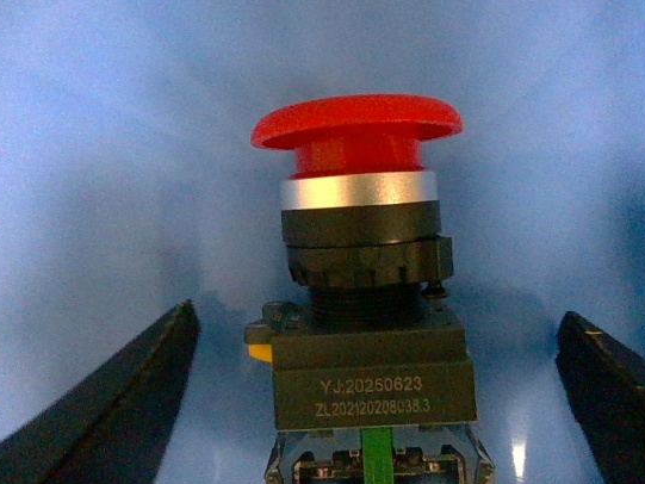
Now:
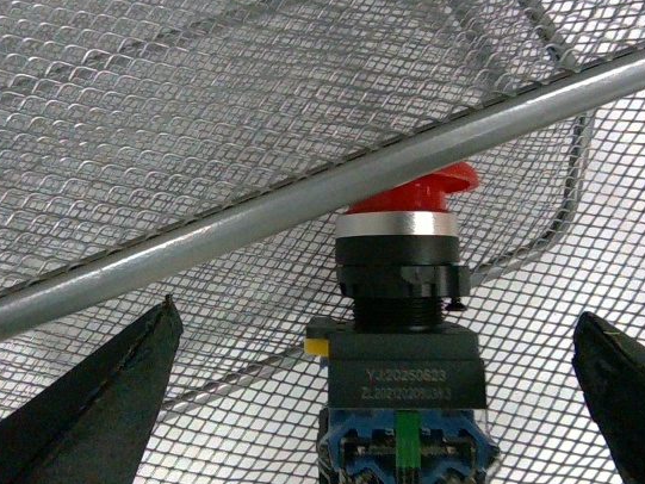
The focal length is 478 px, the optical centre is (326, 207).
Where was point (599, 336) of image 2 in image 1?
on the gripper
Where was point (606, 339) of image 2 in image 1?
on the gripper
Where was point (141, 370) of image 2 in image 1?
on the gripper
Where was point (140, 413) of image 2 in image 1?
on the gripper
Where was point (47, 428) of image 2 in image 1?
on the gripper
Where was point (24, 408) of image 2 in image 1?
on the gripper
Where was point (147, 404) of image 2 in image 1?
on the gripper
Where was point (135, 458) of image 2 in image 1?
on the gripper
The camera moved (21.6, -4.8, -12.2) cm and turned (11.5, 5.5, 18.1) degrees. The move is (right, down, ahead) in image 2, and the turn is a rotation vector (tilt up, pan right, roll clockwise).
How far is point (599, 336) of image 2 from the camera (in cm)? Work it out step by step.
In image 1: it moves with the camera, so can't triangulate
Depth ~ 9.1 cm
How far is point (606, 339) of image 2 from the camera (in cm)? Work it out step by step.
In image 1: it moves with the camera, so can't triangulate
Depth ~ 8.9 cm
